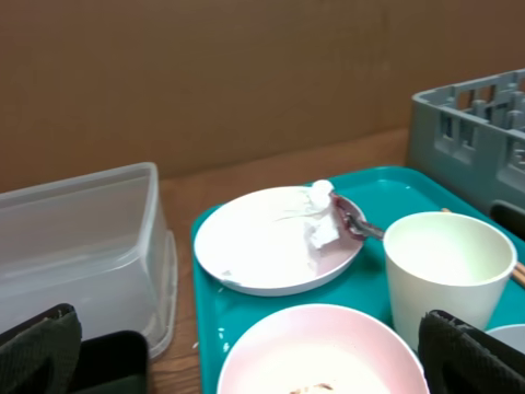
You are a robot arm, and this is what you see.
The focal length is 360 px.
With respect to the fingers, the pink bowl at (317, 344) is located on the right.
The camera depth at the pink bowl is two hundred fifty-seven millimetres.
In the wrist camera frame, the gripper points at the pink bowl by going down.
